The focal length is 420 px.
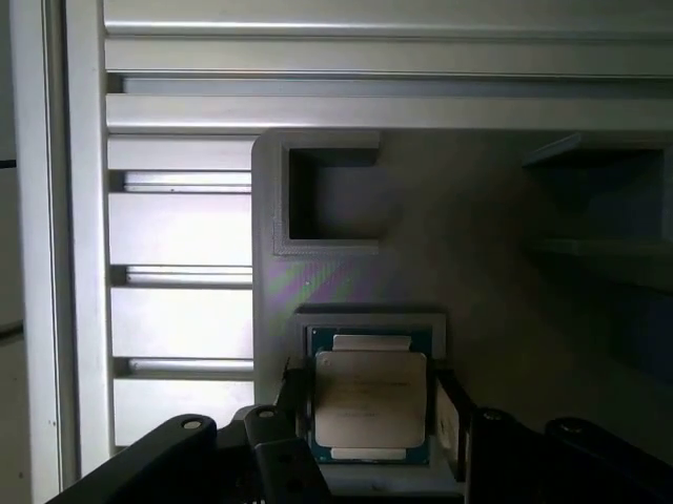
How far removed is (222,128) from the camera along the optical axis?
169 mm

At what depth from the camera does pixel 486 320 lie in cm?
16.8

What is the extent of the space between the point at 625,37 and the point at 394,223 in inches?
4.70

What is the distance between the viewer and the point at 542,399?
171mm

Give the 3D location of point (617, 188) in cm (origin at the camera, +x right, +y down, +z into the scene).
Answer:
(10.1, -2.5, 14.8)

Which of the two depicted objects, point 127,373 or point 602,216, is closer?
point 602,216

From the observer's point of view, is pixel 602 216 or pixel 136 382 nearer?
pixel 602 216

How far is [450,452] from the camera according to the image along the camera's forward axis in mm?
127

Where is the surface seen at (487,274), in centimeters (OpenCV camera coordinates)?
(6.0, 0.7, 16.6)

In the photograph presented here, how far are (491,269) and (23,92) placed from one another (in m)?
0.201

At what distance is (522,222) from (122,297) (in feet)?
0.549

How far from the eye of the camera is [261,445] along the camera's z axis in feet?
0.302

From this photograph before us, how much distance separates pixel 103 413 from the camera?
17.8 centimetres

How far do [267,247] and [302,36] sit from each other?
0.285 ft

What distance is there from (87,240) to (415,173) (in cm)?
13.8

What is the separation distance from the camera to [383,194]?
165 millimetres

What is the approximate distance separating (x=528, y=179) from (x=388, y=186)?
2.19 inches

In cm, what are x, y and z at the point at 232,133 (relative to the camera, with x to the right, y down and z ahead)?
(-4.3, -5.1, 17.1)

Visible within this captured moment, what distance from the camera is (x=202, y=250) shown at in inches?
6.80

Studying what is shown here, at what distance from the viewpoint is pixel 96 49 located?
0.545 ft
